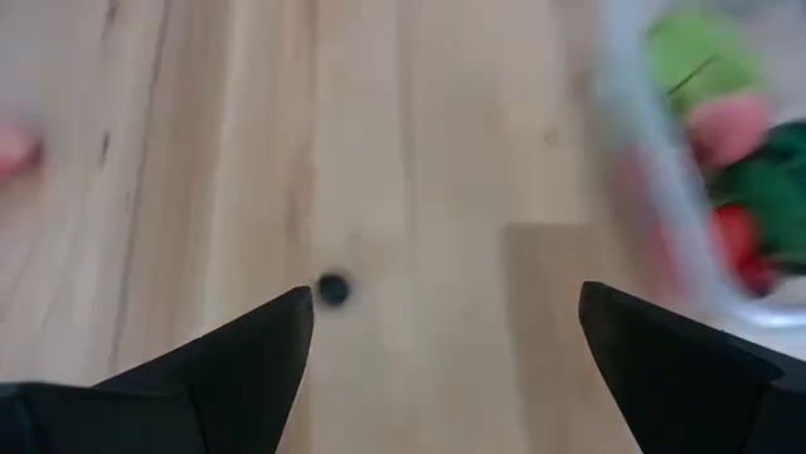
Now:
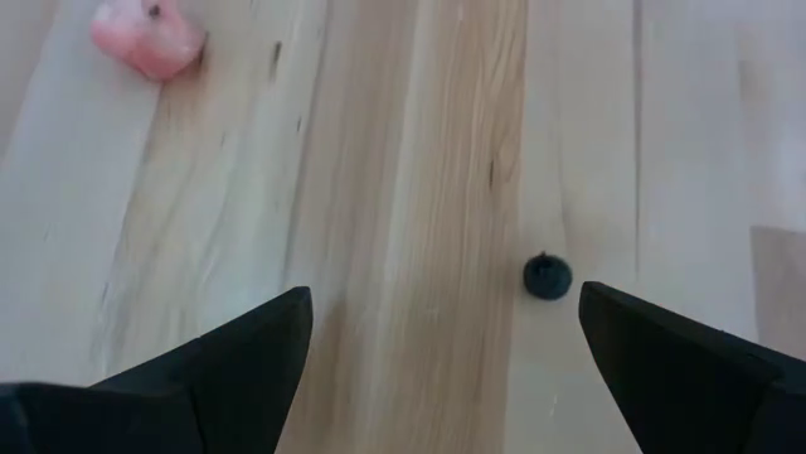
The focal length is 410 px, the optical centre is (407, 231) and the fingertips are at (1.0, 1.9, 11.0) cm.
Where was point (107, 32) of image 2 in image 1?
out of view
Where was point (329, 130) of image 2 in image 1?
[154, 198]
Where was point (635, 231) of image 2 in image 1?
[407, 245]
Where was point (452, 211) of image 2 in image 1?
[260, 249]
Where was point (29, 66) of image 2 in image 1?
out of view
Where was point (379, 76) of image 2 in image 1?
[195, 150]
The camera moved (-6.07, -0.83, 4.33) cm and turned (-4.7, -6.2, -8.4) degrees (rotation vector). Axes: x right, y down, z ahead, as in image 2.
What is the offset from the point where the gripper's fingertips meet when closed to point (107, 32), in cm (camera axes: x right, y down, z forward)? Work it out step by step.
In image 1: out of view, so can't triangulate
Depth ≈ 13.0 cm
Right of the camera ≈ -9.7 cm
Down from the camera ≈ -6.4 cm
From the fingertips = (right, down, depth) - fingertips = (-9.7, -6.4, 13.0) - (1.0, 1.9, 11.0) = (-10.7, -8.3, 2.0) cm
Would closing now pinch that exact spot? no
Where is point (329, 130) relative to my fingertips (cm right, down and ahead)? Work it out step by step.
In image 1: (154, 198)
Lens distortion: small
Corrected for the turn = (154, 198) rotated by (4.7, 6.2, 8.4) degrees = (218, 135)
Parallax in x = 218 - 329 = -111 px
Pixels from centre = 218 - 407 = -189 px
Depth = (focal length * move right - pixels from centre * move ahead) / parallax = (410 * (-6.07) - (-189) * 4.33) / (-111) = (-2488.7 - (-818.37)) / (-111) = -1670.33 / (-111) = 15.0 cm
Right of the camera = (x - centre x) * depth / focal length = (329 - 407) * 15.0 / 410 = -2.9 cm
Down from the camera = (y - centre y) * depth / focal length = (130 - 231) * 15.0 / 410 = -3.7 cm
From the fingertips = (right, down, depth) - fingertips = (-2.9, -3.7, 15.0) - (1.0, 1.9, 11.0) = (-3.9, -5.6, 4.0) cm
Would closing now pinch that exact spot? no
